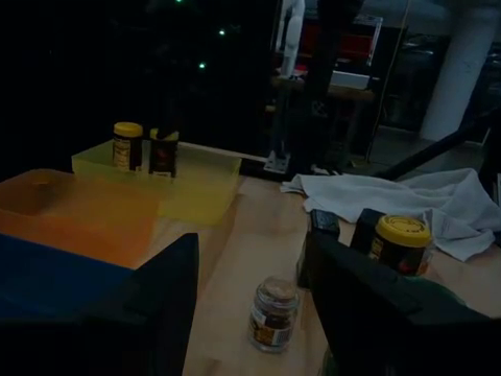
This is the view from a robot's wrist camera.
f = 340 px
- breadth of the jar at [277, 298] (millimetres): 41
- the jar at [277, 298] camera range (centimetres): 30.3
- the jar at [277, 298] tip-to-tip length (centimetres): 6.8
